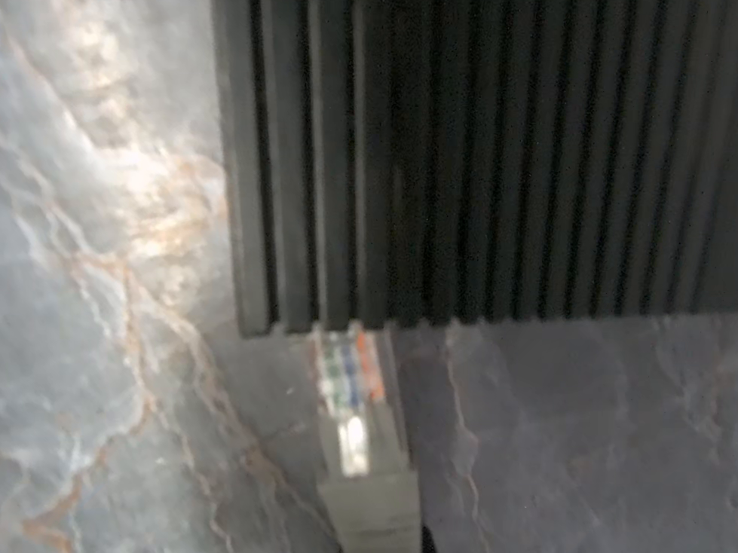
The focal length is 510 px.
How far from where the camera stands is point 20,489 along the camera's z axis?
0.088 meters

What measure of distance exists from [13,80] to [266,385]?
5.4cm

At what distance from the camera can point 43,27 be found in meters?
0.067

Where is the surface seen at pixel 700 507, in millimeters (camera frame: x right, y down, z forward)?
(66, 43, 100)

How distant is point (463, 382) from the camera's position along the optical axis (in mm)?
87

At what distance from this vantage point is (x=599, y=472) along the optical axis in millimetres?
95

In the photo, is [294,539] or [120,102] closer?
[120,102]

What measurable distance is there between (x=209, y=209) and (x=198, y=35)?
22mm

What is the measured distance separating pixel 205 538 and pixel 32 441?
0.109 feet

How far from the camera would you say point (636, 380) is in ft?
0.294

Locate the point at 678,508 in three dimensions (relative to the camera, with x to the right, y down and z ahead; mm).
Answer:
(61, 43, 99)

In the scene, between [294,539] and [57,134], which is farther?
[294,539]

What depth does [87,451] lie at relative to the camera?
8.7cm

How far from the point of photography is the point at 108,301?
0.260ft

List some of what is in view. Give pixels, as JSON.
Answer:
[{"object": "switch", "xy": [511, 67]}, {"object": "plug", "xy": [362, 452]}]

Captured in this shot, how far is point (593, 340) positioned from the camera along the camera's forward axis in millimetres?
87
